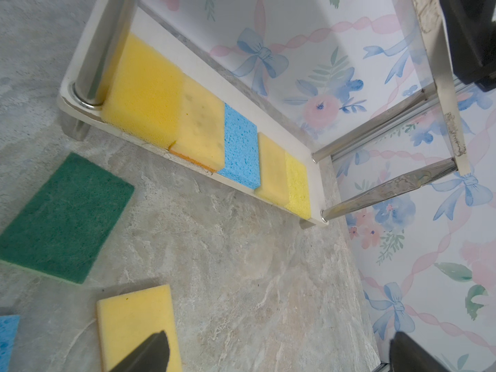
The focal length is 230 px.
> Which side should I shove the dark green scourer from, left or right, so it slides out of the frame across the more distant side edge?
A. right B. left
B
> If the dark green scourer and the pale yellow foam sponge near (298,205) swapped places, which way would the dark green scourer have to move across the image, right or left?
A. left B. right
B
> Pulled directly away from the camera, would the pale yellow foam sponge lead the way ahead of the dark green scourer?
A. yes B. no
A
